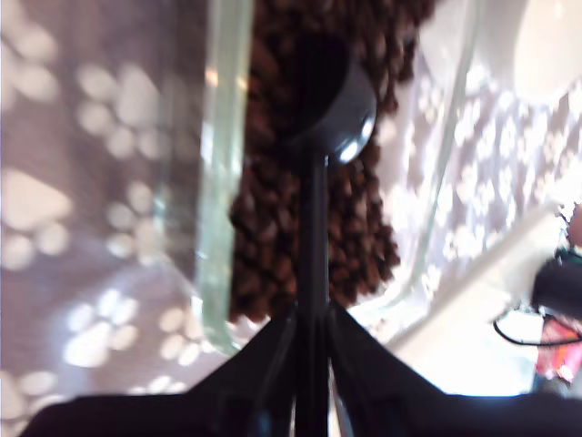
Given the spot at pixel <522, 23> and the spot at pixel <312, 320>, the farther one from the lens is the spot at pixel <522, 23>.
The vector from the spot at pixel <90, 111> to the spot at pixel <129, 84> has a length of 0.017 m.
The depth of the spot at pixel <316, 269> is 0.125 m.
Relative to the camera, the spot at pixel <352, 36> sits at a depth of 0.160 m.
